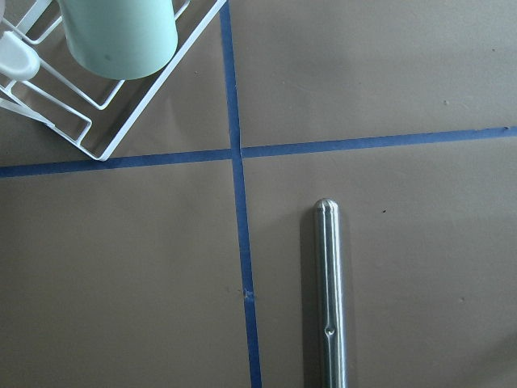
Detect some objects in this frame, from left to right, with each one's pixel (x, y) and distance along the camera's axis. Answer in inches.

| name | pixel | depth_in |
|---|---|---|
| white wire dish rack | [94, 114] | 13.6 |
| mint green cup | [110, 39] | 9.1 |
| silver metal rod | [330, 276] | 13.5 |

